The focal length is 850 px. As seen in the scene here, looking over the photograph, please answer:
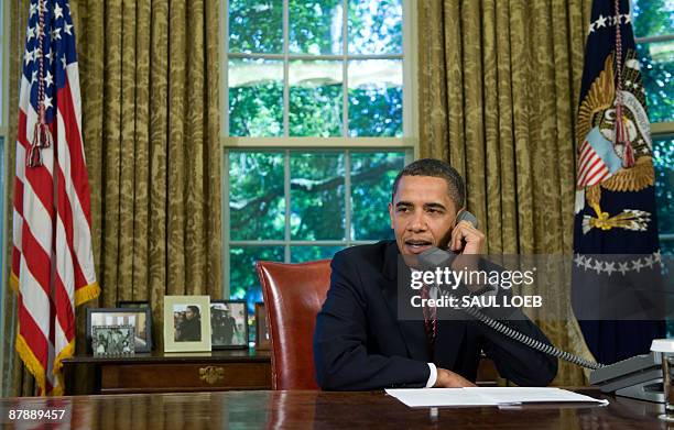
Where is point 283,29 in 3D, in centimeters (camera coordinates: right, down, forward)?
(-28, -97, 443)

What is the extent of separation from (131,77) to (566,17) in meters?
2.19

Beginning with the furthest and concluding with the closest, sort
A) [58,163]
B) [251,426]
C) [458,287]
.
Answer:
[58,163], [458,287], [251,426]

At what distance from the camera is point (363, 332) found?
2.32 m

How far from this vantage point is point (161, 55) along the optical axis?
4.06 metres

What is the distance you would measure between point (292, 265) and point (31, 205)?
1770 millimetres

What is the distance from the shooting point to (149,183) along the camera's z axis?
4.04 meters

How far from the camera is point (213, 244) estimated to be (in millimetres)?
4047

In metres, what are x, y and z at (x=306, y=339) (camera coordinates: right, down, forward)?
(-0.09, 0.35, 2.39)

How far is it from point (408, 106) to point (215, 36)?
1.05 m

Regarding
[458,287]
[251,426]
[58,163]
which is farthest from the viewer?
[58,163]

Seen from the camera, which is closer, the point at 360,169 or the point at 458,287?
the point at 458,287

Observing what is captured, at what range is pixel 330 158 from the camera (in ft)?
14.5

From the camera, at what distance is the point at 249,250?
14.2 ft

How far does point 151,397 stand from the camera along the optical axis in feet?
5.60

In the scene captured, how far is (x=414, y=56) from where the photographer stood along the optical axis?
14.5ft

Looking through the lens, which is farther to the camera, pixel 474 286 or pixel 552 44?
pixel 552 44

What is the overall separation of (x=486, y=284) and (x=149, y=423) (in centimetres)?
124

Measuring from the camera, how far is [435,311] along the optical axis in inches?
91.7

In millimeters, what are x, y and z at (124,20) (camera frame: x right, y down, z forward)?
(-1011, -929, 4055)

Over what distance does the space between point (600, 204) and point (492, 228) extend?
1.76 feet

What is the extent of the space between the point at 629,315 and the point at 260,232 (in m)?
1.82

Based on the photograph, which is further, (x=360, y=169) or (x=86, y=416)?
(x=360, y=169)
